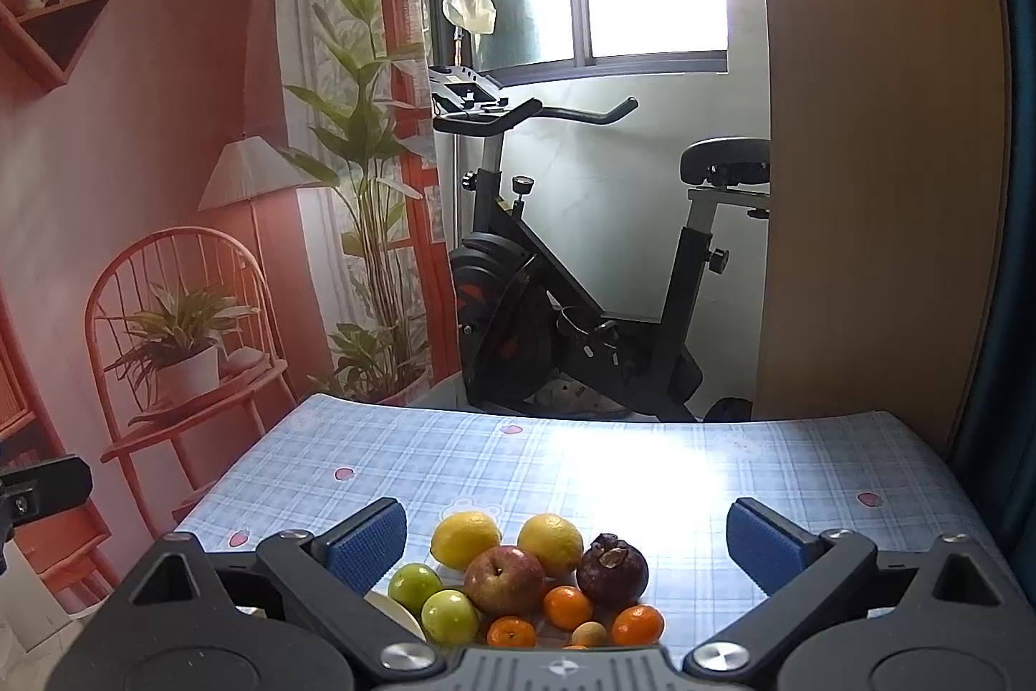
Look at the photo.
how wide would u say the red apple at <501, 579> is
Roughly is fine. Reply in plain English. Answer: Around 6 cm, I'd say.
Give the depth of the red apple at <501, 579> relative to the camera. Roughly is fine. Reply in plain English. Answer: Maybe 40 cm.
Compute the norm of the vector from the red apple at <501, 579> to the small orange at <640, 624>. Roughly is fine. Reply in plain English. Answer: I'd say 11 cm.
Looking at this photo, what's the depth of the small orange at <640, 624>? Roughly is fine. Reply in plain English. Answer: Maybe 38 cm.
